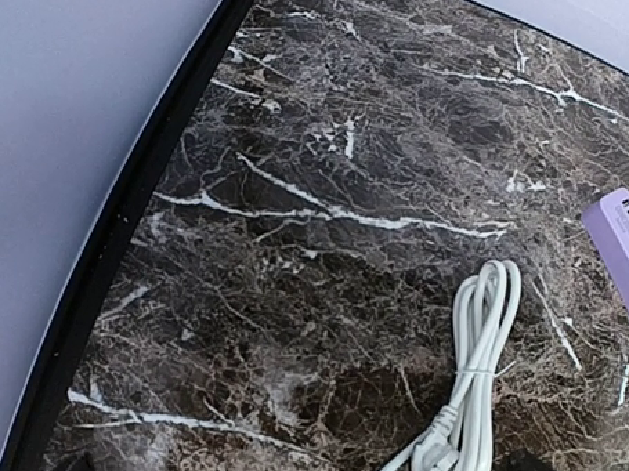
Can you estimate how far the surface at column 528, row 213 is from the surface at column 256, row 57?
[A] 28.0 centimetres [B] 18.7 centimetres

[A]

What is the depth value of the surface at column 253, row 4?
[A] 20.4 centimetres [B] 44.0 centimetres

[B]

Depth of the surface at column 243, row 212 from the viewer?
[A] 3.6 centimetres [B] 35.2 centimetres [C] 16.4 centimetres [D] 7.7 centimetres

[B]

